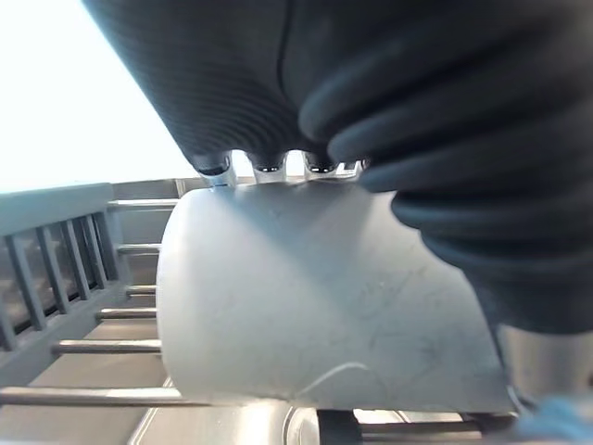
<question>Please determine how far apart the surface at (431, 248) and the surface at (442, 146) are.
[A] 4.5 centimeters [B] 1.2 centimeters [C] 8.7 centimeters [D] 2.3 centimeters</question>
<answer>[D] 2.3 centimeters</answer>
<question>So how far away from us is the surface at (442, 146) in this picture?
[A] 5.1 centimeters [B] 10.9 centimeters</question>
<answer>[A] 5.1 centimeters</answer>
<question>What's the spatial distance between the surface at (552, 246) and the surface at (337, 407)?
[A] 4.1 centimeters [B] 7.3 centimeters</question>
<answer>[B] 7.3 centimeters</answer>
